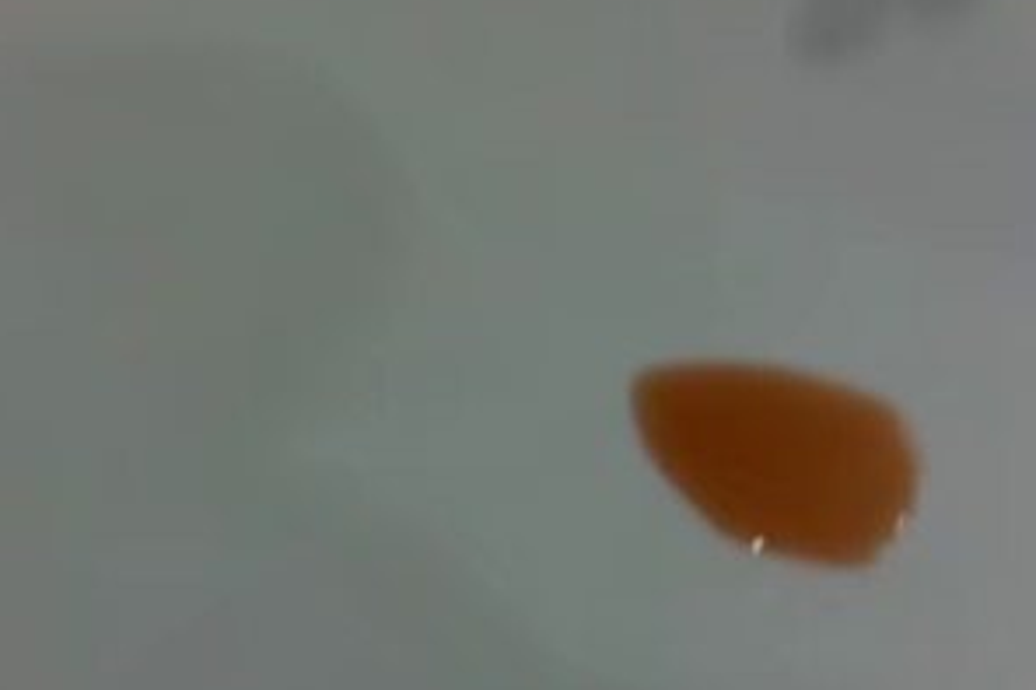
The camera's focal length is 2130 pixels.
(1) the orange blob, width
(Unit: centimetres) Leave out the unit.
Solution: 3.9
